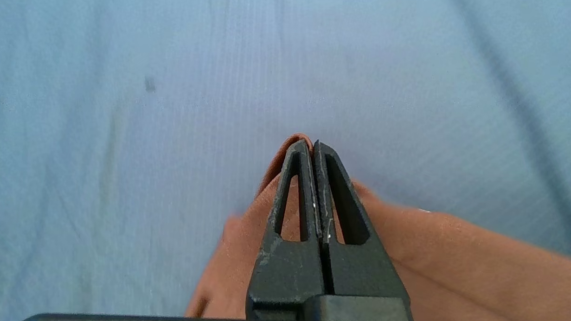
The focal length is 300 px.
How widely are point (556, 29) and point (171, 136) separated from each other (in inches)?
13.11

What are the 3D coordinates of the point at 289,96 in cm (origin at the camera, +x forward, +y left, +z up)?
(26.6, -0.4, 5.7)

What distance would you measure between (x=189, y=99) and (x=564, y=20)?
322 millimetres

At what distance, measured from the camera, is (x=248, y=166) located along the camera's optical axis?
0.811 ft

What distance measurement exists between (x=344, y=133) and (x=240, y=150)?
8.8 centimetres

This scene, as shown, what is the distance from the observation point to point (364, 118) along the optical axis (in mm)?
252

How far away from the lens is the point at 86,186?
0.256 m

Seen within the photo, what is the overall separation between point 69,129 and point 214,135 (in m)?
0.140

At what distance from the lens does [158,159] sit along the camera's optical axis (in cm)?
25.7

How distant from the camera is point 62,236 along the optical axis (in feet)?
0.803

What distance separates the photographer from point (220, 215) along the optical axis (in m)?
0.234

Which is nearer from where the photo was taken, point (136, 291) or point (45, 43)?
point (136, 291)

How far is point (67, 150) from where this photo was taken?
0.880ft

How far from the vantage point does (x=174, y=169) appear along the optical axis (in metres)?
0.253

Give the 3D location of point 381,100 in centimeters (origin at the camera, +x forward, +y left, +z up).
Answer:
(25.5, -8.1, 5.1)

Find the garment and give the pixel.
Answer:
(450,253)
